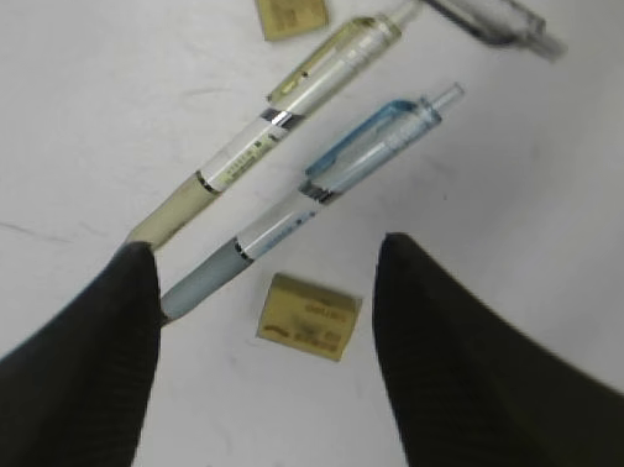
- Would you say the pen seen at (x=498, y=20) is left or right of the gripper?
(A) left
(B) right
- B
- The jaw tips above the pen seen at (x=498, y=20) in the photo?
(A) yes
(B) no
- B
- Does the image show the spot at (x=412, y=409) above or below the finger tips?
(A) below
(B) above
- A
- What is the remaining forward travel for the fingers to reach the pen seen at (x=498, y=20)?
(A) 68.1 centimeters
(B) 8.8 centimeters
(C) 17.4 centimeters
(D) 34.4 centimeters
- B
